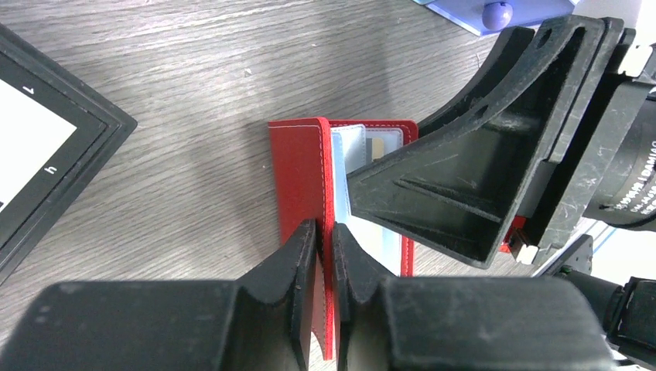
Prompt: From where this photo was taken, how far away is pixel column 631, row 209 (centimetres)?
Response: The camera is 13.8 centimetres from pixel column 631, row 209.

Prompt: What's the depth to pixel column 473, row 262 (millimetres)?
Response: 146 millimetres or so.

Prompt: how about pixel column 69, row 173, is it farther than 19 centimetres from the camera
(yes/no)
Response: No.

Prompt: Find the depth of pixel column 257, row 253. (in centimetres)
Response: The camera is 20.1 centimetres from pixel column 257, row 253.

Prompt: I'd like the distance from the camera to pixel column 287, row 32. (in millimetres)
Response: Estimated at 188 millimetres.

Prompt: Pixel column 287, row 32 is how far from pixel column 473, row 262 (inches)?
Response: Looks like 6.1 inches.

